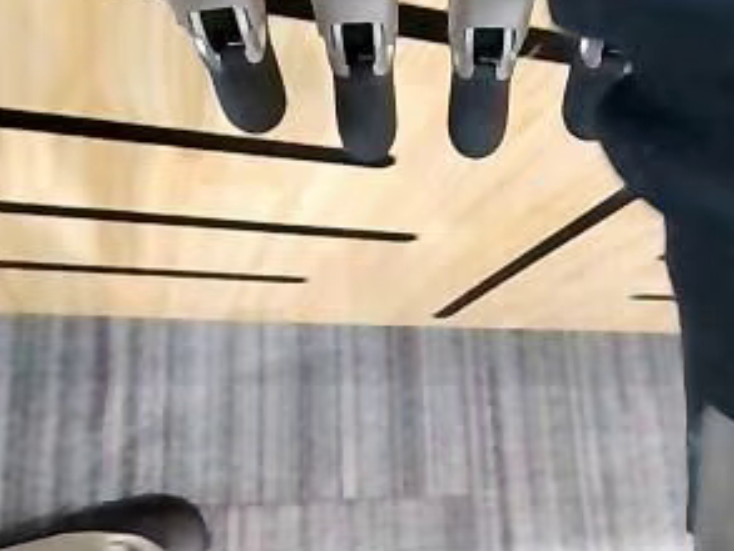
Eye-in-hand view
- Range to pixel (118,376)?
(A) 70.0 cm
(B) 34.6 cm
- A
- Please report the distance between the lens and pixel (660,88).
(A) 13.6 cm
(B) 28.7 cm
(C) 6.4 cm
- C
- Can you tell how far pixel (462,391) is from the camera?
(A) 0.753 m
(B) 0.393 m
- A
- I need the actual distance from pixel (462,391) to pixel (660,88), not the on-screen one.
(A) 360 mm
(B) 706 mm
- B
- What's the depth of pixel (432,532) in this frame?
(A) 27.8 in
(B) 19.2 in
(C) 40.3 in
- A
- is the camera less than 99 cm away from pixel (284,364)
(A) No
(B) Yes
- B
